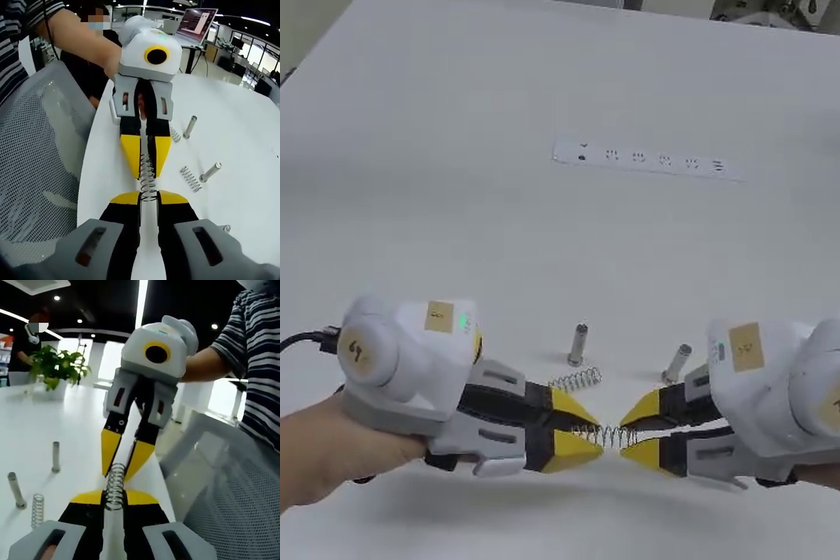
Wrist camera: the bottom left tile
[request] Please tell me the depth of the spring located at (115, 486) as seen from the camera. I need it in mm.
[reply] 108 millimetres.
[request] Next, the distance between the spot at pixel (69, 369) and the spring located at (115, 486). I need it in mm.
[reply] 725 millimetres.
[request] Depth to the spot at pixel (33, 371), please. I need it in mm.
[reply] 574 millimetres.
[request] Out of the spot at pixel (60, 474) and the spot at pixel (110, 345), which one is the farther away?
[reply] The spot at pixel (110, 345).
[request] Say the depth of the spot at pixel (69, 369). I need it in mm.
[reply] 643 millimetres.
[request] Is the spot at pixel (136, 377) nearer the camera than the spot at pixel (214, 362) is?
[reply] Yep.
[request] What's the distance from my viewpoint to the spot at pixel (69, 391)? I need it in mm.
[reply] 1052 millimetres.
